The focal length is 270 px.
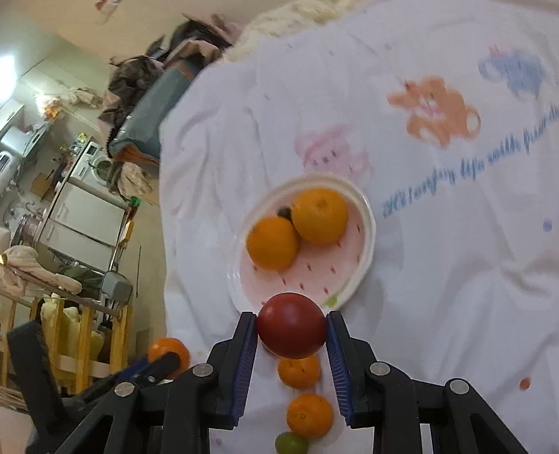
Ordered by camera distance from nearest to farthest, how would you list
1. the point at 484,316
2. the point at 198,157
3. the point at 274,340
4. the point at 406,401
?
the point at 406,401, the point at 274,340, the point at 484,316, the point at 198,157

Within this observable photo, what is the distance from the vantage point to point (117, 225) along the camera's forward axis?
2414mm

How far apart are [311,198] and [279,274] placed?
10.5 cm

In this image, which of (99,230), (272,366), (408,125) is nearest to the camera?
(272,366)

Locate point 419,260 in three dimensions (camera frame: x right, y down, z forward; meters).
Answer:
(0.129, 0.029, 0.222)

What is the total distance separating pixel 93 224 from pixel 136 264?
2.705 ft

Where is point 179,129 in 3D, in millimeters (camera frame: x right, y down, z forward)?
(-237, -236, 579)

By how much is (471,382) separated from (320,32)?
785mm

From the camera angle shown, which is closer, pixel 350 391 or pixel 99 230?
pixel 350 391

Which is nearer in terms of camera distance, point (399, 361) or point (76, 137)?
point (399, 361)

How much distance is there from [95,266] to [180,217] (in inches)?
87.94

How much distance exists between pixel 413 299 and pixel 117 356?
156.0 cm

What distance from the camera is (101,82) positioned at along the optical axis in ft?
7.837

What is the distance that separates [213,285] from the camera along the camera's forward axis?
1.195 feet

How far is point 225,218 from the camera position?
419mm

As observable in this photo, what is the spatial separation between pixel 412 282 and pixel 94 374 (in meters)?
1.722

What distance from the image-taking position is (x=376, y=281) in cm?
24.5

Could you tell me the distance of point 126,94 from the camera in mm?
727

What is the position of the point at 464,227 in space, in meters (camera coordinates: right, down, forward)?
(0.170, -0.004, 0.207)

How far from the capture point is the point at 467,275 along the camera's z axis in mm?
189

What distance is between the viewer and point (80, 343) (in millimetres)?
1193

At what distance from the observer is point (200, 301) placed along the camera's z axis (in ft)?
1.169

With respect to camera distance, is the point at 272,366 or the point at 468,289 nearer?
the point at 468,289
